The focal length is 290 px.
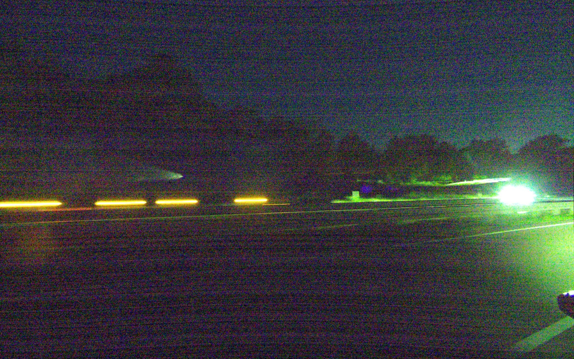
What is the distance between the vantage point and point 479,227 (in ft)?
32.1

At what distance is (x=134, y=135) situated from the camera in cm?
1221

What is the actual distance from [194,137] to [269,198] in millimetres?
4670

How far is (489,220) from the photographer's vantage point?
1174 centimetres

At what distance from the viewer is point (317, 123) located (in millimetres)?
42313

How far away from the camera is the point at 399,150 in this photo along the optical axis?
6827 centimetres

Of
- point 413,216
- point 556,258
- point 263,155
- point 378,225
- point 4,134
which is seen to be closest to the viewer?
point 556,258

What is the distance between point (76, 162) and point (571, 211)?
23.1 metres

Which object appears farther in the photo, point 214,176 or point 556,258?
point 214,176

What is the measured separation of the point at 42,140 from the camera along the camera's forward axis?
10.7m

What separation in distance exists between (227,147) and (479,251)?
1096cm

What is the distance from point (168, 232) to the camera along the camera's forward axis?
534 centimetres

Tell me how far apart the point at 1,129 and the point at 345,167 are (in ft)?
203

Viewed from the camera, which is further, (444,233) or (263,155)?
(263,155)

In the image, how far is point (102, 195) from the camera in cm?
1165

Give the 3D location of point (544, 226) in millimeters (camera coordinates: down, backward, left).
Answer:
(1530, -10399, -9023)

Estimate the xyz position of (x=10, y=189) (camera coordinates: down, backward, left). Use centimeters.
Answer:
(25, -1023, 969)

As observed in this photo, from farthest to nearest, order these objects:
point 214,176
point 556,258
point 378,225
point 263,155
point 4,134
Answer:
point 263,155 → point 214,176 → point 4,134 → point 378,225 → point 556,258

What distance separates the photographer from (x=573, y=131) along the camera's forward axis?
253 feet

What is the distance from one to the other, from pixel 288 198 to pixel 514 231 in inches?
382

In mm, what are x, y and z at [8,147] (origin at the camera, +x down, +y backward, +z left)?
(-1134, -10270, 9794)

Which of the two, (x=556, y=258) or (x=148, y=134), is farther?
(x=148, y=134)

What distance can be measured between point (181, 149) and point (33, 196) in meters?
5.45
